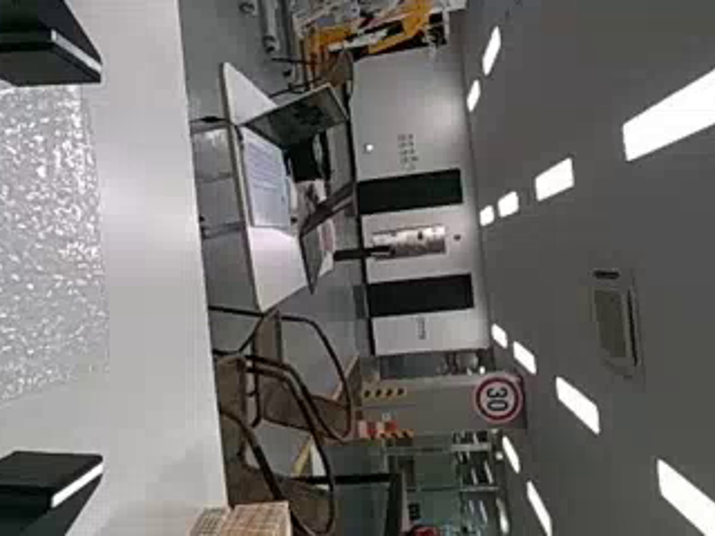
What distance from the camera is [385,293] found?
789.7 cm

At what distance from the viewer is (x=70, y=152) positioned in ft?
1.103

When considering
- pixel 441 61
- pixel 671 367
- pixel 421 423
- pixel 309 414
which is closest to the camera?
pixel 309 414

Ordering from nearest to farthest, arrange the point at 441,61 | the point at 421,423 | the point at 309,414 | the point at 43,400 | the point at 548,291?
1. the point at 43,400
2. the point at 309,414
3. the point at 548,291
4. the point at 421,423
5. the point at 441,61

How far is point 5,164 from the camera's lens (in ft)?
0.918

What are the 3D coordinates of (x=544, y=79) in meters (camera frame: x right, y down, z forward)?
(1.834, -1.863, 4.817)

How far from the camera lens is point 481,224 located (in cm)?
763.3

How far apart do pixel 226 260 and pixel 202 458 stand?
2.291 m

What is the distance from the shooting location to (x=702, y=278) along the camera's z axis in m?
2.754

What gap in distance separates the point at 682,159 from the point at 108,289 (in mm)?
3236

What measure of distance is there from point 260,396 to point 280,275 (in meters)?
0.761

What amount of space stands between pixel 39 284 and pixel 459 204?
7513 millimetres

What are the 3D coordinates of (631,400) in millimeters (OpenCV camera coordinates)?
(2083, 1014, 3756)

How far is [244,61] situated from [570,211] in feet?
10.267

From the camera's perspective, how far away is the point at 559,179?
4648 millimetres

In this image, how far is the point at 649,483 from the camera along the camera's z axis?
11.853ft

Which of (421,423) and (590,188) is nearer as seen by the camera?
(590,188)

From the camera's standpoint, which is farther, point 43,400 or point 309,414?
point 309,414

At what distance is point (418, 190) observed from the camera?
7562mm

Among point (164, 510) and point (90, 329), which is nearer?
point (90, 329)

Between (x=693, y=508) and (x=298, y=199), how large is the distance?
3.161m

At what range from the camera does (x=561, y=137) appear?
4548mm

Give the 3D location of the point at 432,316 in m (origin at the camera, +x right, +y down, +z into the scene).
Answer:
(1.183, 0.763, 7.785)
